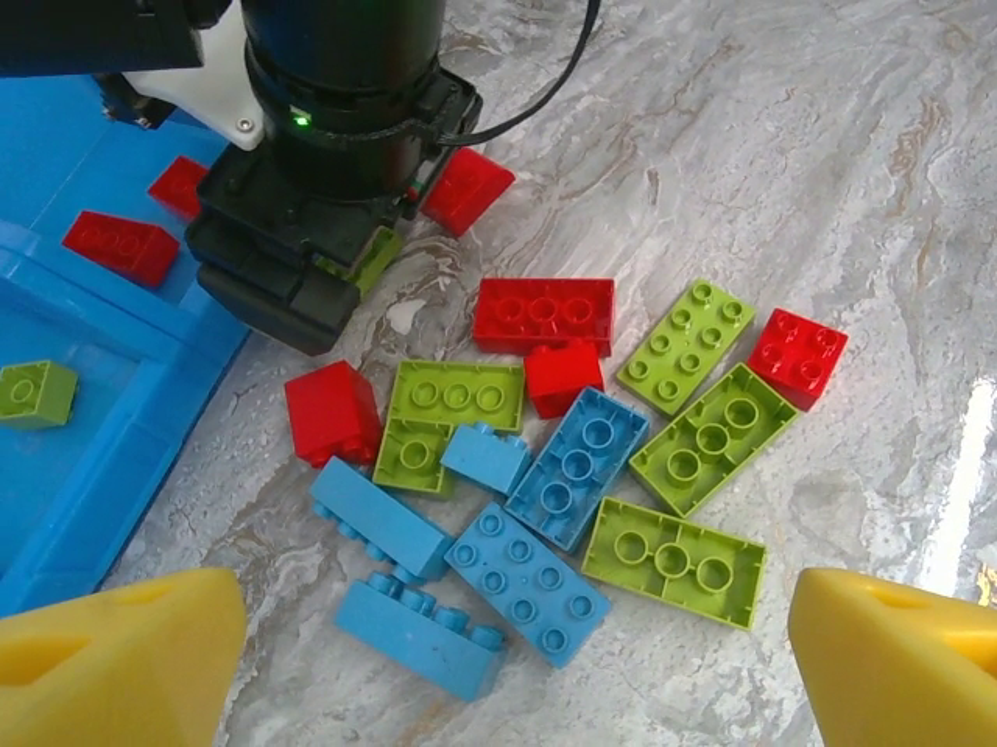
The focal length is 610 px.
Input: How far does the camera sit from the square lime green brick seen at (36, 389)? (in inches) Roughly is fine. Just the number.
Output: 13
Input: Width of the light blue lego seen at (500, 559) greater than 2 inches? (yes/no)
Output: No
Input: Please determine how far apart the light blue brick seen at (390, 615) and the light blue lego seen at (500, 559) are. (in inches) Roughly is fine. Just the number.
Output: 2
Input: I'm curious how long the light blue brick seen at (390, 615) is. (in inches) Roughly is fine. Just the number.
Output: 3
